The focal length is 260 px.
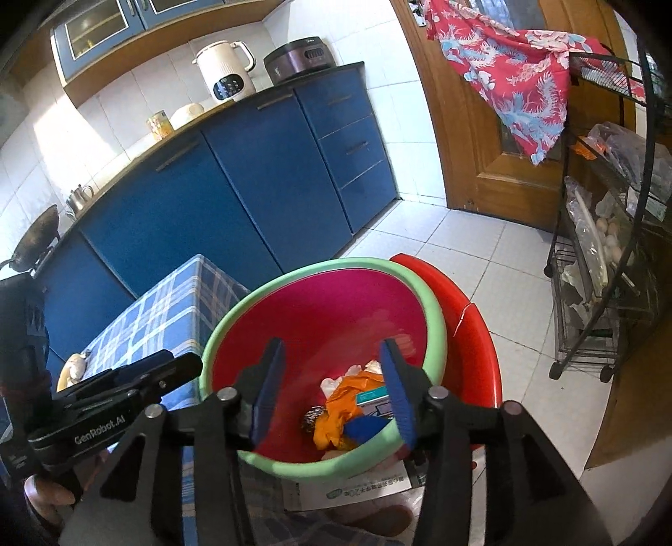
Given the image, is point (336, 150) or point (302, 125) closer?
point (302, 125)

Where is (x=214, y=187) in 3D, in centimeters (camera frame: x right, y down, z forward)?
(-37.3, -28.4, 70.8)

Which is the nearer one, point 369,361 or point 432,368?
point 432,368

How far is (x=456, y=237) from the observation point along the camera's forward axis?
1.018m

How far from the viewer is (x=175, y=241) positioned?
674 mm

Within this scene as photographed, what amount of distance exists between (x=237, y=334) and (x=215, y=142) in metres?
0.652

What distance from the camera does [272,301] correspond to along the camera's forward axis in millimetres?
328

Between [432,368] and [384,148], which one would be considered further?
[384,148]

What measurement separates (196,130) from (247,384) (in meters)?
0.801

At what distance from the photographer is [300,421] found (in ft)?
1.213

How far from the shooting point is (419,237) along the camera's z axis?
110.6 cm

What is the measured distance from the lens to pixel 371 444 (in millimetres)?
145

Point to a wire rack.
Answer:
(597, 261)

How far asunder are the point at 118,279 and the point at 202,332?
0.547 metres

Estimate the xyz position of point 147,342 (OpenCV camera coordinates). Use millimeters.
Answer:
(-275, 94, 298)

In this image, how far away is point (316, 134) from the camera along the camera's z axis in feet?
2.924

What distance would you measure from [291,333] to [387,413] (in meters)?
0.186

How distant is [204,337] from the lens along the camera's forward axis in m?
0.295
